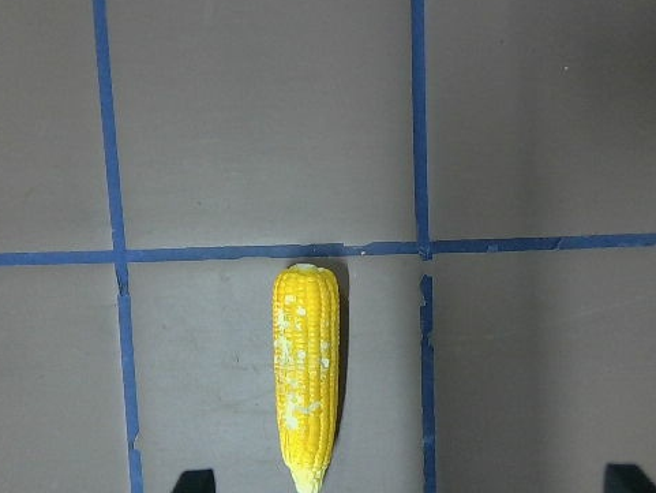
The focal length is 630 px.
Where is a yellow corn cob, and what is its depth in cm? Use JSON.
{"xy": [304, 290], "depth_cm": 44.9}
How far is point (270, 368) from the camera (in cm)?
50.5
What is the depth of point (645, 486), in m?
0.131
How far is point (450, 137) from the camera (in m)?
0.480
